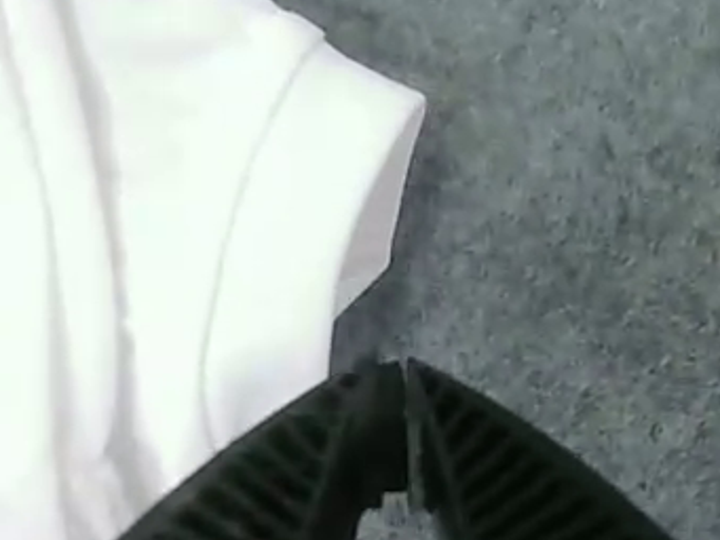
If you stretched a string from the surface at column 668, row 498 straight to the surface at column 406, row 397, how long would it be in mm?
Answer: 86 mm
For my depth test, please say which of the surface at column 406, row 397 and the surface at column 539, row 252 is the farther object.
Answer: The surface at column 539, row 252
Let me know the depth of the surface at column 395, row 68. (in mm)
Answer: 165 mm
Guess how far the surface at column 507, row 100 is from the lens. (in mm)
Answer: 168 mm
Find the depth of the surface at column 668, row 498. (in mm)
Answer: 186 mm
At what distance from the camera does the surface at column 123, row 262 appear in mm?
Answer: 143 mm
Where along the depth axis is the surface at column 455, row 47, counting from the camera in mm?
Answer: 165 mm
